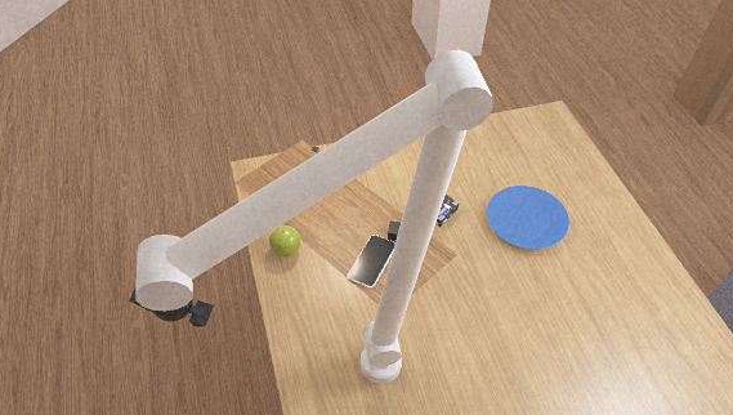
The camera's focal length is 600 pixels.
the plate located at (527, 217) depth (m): 1.6
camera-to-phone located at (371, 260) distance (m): 1.5
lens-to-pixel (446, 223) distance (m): 1.6
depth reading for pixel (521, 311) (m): 1.4
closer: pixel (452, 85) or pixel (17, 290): pixel (452, 85)
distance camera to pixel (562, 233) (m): 1.6
